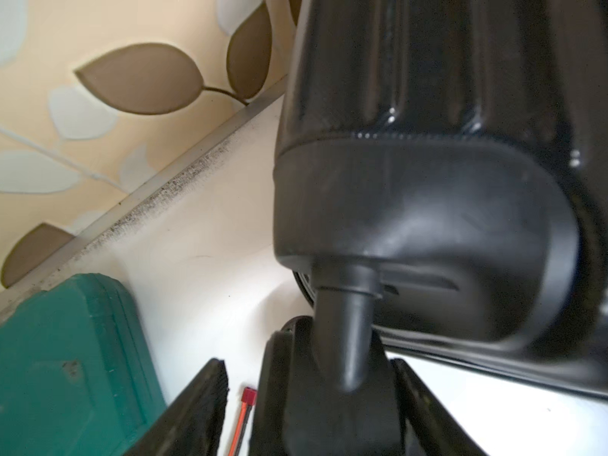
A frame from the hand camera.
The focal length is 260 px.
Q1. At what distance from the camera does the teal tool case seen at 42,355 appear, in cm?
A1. 21.8

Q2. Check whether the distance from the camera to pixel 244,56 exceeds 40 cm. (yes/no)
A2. no

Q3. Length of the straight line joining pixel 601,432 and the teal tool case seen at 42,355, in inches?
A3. 18.5

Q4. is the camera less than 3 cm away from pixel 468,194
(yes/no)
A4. no

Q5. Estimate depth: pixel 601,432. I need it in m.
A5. 0.209

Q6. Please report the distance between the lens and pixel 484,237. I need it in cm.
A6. 6.0

